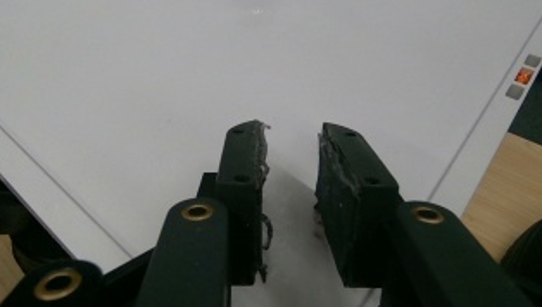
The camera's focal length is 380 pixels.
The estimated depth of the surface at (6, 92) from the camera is 17 cm.
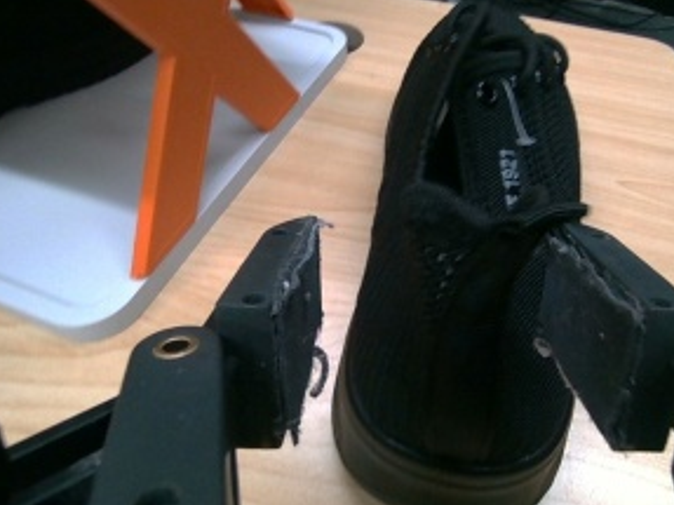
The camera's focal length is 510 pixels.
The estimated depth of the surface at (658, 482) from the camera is 17 cm.
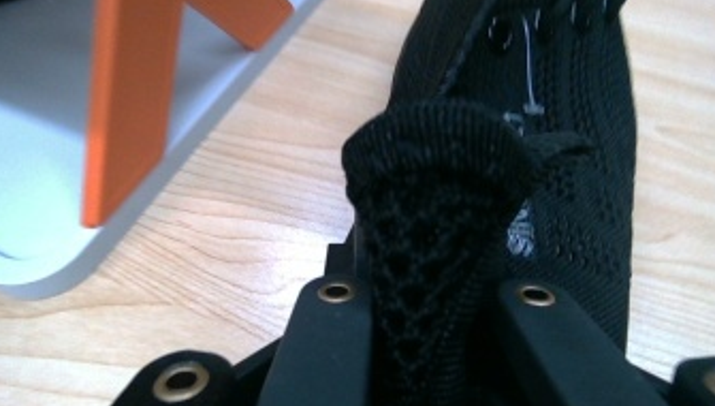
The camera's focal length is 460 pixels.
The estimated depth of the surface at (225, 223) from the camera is 18 cm.
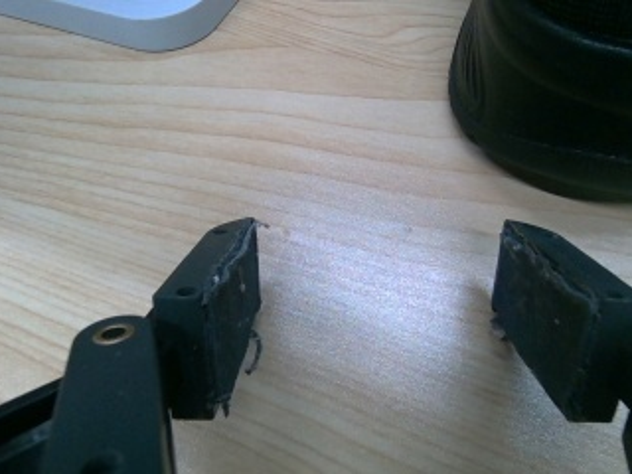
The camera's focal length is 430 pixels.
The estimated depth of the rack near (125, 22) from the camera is 15 cm.
